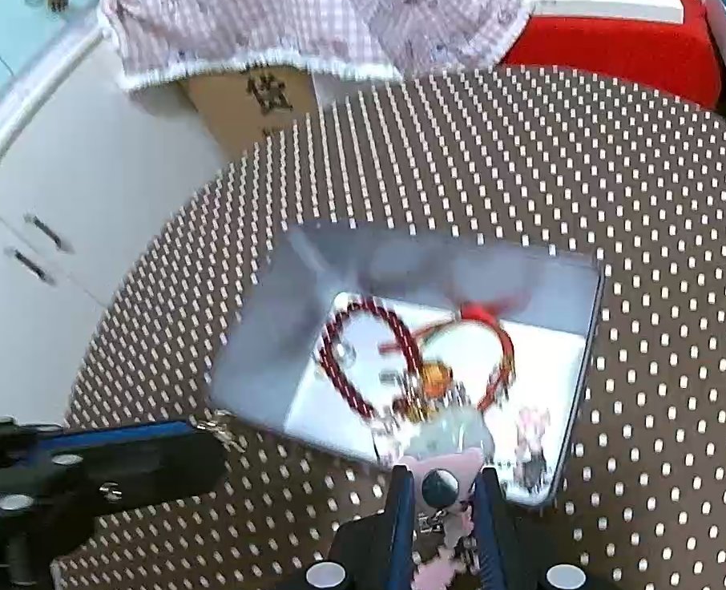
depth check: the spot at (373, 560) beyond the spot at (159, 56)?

no

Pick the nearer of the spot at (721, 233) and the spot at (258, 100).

the spot at (721, 233)

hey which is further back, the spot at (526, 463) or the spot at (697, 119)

the spot at (697, 119)

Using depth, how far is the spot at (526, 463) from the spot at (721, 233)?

roughly 169 mm

